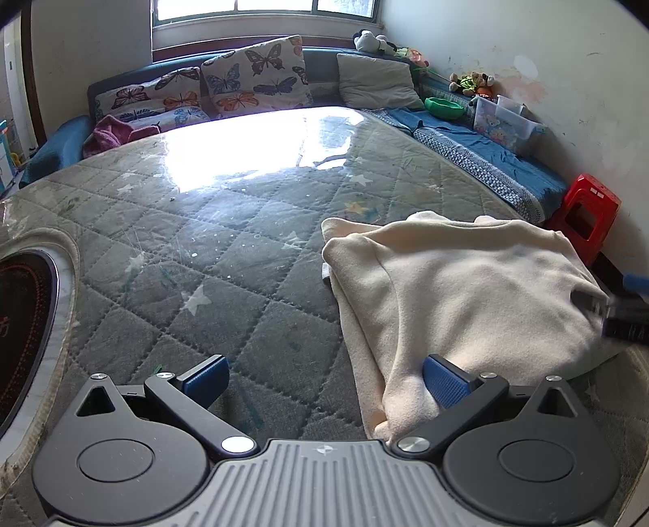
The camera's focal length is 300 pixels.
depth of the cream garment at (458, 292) 18.3 cm.
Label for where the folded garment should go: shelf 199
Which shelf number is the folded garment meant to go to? 199
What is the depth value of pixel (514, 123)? 132.0 cm.
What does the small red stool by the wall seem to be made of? Plastic
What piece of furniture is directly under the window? A blue sofa
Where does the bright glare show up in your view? On the far part of the table's surface
